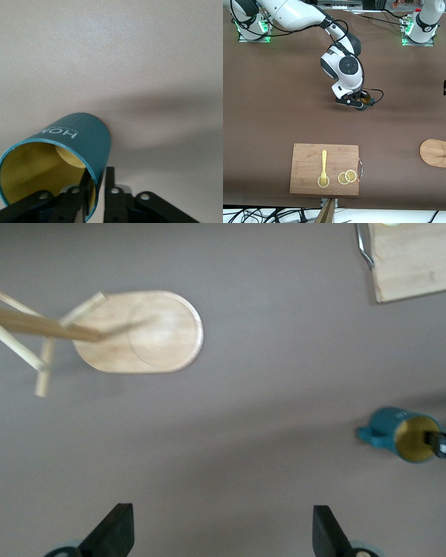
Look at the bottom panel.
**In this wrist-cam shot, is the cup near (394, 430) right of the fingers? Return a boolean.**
true

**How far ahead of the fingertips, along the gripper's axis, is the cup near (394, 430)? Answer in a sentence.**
Moving straight along its axis, the tool tip reaches the level of the cup near (394, 430) after 0.312 meters.

